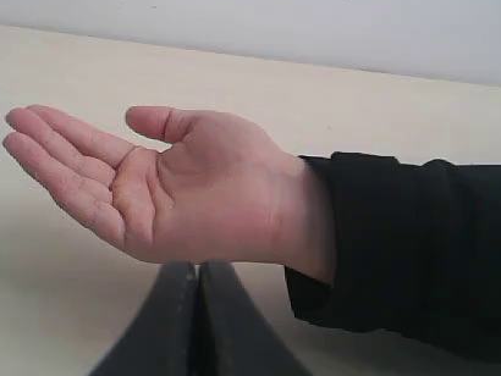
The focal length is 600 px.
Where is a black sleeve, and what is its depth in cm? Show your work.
Pixel: (462, 259)
Opposite edges: (436, 344), (437, 162)
Span in the image = √((437 - 436)² + (344 - 162)²) = 182 px
Real span ≈ 8.3 cm
Distance = focal length × real span / span in the image = 600 × 8.3 / 182 = 27.4 cm
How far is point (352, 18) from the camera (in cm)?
67.1
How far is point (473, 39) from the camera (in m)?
0.664
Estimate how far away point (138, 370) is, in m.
0.078
